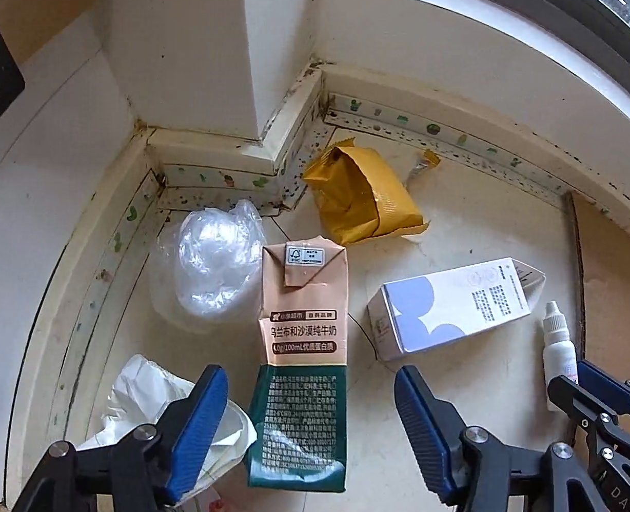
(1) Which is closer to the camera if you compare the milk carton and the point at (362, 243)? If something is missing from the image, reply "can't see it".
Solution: the milk carton
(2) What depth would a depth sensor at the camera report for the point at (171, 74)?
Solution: approximately 0.137 m
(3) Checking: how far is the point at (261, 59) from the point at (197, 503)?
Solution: approximately 0.233 m
